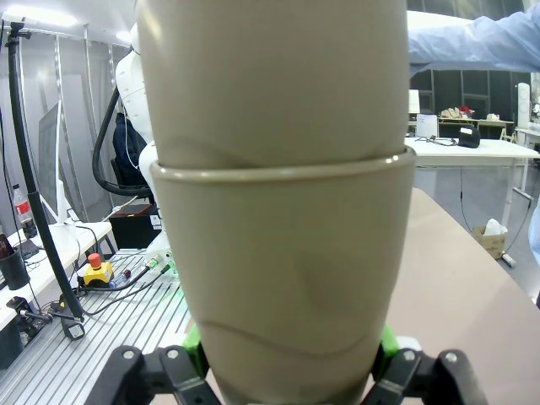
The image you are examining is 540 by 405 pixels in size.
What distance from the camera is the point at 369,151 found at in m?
0.062

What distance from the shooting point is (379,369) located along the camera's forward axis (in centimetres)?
9.5

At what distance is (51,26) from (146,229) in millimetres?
3065

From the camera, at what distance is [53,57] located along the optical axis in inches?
106.64

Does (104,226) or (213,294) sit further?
(104,226)

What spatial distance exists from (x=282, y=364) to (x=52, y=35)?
14.296 ft

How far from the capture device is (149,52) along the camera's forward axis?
6.1cm

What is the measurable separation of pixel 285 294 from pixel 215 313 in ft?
0.071

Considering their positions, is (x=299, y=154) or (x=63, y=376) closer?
(x=299, y=154)

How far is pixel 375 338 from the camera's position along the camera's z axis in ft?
0.292

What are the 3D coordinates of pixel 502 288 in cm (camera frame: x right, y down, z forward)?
(42.3, 13.6, 41.7)

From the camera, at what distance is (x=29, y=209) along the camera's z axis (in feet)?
3.187

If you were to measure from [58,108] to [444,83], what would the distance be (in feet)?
21.187

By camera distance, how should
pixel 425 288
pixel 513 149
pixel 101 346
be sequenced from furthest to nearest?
pixel 513 149 > pixel 101 346 > pixel 425 288

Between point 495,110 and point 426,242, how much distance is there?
22.175 feet

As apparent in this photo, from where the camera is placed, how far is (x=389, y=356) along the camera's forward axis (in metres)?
0.092

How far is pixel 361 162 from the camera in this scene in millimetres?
62

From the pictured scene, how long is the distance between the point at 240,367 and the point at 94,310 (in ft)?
2.719

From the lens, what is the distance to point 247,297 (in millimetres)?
72

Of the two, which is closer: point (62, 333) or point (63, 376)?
point (63, 376)

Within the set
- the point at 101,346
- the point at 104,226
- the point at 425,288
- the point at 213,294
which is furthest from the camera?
the point at 104,226

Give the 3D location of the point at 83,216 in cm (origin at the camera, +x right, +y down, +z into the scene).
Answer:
(-255.4, 3.3, 361.9)

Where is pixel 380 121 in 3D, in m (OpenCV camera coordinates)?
(0.025, -0.020, 0.061)
